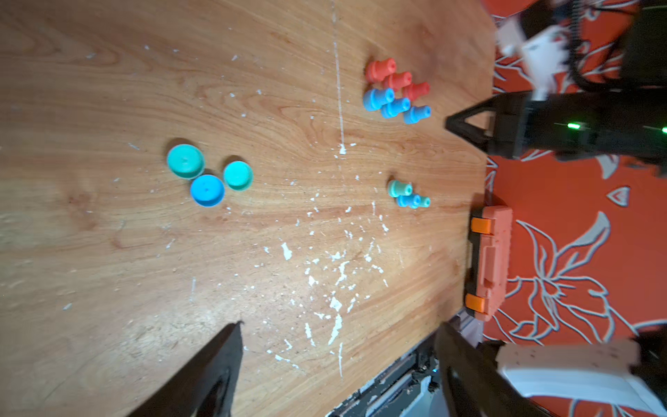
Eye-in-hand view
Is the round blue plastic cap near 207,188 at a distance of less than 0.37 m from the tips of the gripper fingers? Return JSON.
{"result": true}
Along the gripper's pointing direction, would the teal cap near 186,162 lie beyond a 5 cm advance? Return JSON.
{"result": true}
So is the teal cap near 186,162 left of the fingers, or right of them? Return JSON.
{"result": "left"}
